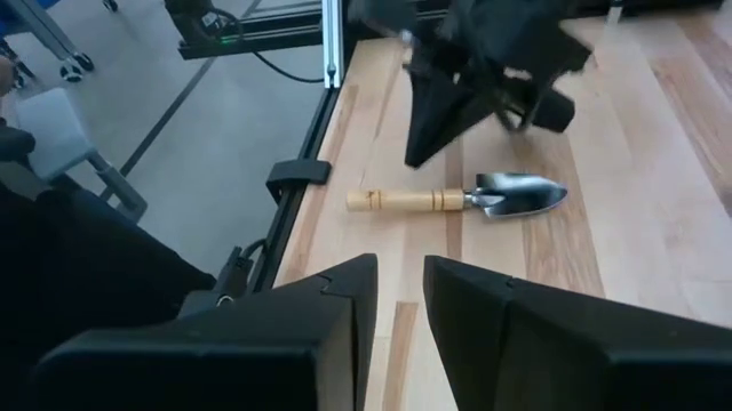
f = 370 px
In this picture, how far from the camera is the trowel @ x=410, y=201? 296 mm
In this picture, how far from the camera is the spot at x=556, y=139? 327 mm
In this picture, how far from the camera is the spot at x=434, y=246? 283 mm
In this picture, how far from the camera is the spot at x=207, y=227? 1455 mm
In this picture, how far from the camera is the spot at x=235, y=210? 1485 mm
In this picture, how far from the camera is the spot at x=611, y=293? 236 mm
